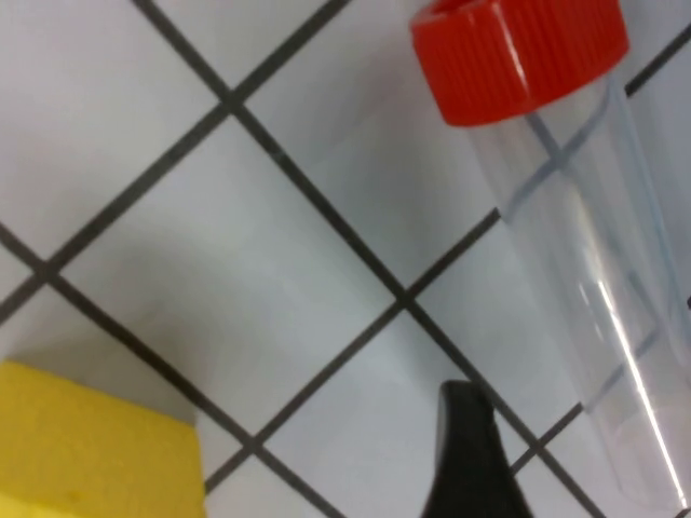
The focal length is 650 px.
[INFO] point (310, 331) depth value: 13 cm
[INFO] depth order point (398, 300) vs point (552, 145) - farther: Point (398, 300)
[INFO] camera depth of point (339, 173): 12 cm
